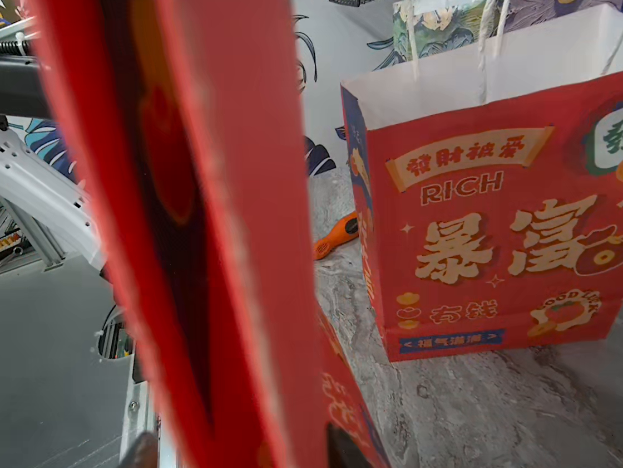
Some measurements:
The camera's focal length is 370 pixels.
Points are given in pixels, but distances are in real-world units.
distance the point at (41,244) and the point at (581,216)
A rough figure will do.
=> 0.85 meters.
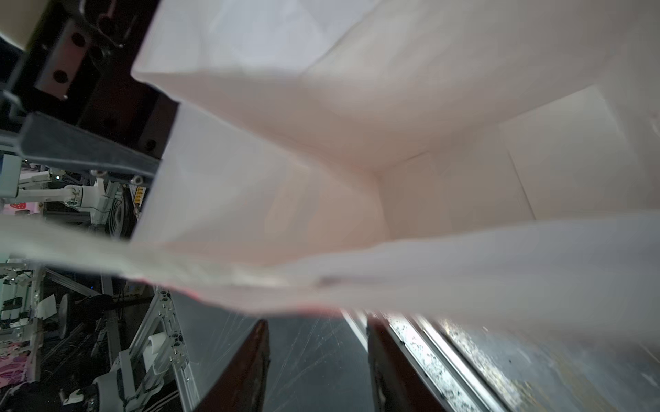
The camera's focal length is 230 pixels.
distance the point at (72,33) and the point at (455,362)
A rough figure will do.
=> 0.37 meters.
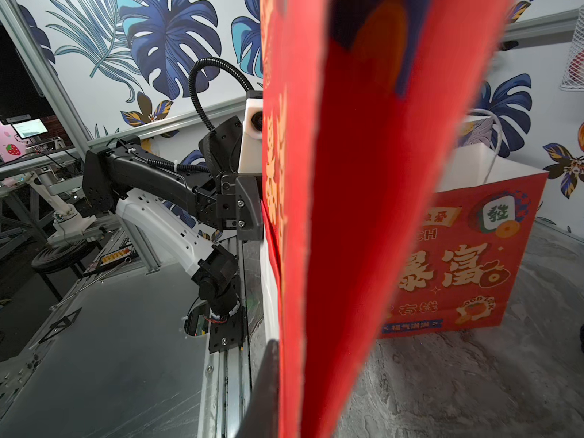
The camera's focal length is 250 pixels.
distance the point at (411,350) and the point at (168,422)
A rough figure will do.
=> 0.42 meters.
